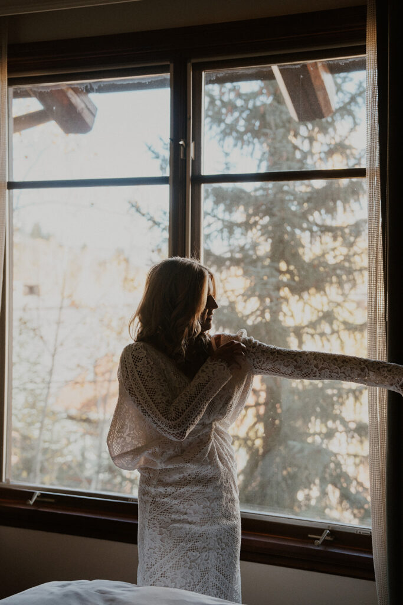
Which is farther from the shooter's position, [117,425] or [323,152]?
[323,152]

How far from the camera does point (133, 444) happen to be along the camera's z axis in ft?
6.15

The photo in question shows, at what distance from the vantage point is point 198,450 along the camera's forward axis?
1.78 meters

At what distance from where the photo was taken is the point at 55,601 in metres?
1.21

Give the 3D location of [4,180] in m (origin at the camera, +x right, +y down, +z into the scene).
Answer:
(-1.01, -0.62, 2.74)

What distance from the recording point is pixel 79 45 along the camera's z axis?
106 inches

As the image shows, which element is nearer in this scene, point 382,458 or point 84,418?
point 382,458

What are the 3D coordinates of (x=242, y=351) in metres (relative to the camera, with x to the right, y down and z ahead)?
(0.14, 0.17, 1.80)

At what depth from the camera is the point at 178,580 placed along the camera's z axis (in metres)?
1.74

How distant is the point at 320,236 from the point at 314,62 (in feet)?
2.55

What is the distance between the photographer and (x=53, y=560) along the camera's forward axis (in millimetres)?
2658

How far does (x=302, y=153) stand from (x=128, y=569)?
6.84 ft

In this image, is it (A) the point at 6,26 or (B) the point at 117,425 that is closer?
(B) the point at 117,425

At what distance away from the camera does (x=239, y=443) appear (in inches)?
97.3

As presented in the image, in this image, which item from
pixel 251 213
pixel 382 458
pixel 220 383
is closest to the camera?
pixel 220 383

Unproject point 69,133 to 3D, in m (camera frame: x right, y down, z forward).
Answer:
(-0.69, -0.88, 2.79)

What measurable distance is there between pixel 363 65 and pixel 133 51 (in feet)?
3.58

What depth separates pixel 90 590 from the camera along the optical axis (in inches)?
50.6

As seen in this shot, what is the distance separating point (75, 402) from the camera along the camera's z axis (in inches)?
109

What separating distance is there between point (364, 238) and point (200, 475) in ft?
4.09

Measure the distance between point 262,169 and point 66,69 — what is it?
115 centimetres

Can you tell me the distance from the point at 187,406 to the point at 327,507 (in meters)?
1.09

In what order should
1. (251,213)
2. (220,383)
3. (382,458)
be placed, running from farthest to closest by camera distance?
(251,213) → (382,458) → (220,383)
